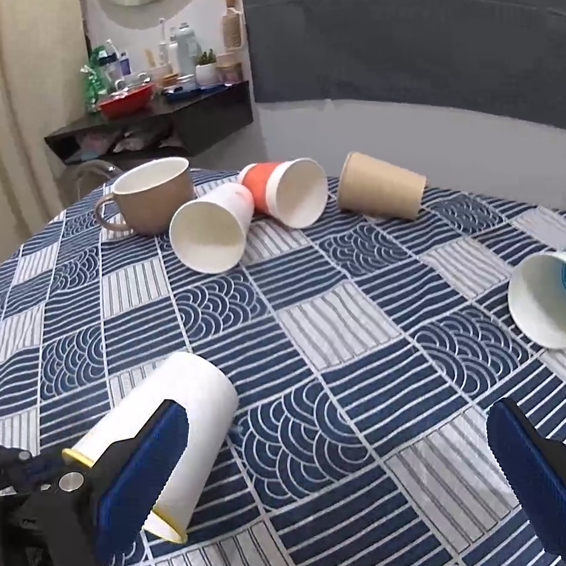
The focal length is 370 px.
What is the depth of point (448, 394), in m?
0.23
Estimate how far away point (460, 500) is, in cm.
17.8
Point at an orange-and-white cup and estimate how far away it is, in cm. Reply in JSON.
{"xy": [288, 191], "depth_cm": 37.1}
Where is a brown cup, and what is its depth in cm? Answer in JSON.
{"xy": [150, 194], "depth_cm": 35.8}
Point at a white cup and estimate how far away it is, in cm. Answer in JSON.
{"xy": [207, 229], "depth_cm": 33.4}
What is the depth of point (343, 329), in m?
0.28
